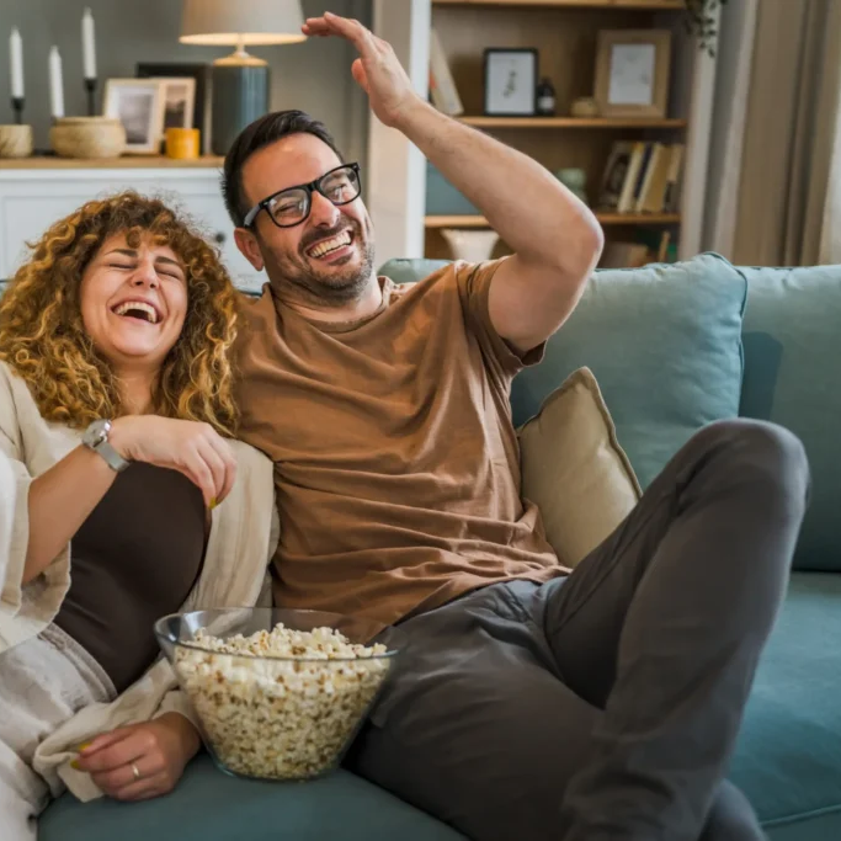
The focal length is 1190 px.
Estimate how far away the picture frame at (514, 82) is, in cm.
422.3
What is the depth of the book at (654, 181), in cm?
419.9
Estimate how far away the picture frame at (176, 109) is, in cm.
420.7
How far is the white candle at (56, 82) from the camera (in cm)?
380.5
